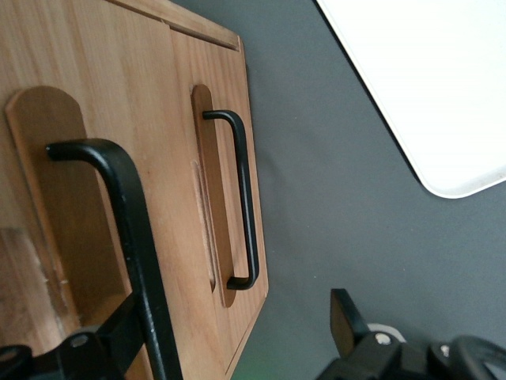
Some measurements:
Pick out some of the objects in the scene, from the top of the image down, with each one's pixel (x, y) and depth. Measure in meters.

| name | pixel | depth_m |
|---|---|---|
| wooden cabinet | [132, 68] | 0.177 |
| white board | [435, 70] | 0.305 |

